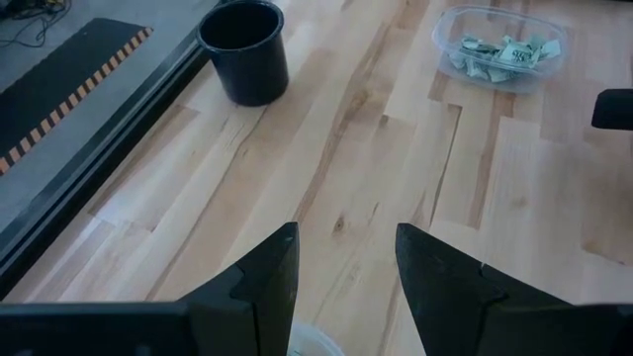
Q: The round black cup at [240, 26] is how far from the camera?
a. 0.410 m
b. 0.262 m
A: a. 0.410 m
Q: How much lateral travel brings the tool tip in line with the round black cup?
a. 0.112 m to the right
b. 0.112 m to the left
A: b. 0.112 m to the left
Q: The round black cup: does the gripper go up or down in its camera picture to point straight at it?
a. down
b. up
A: b. up
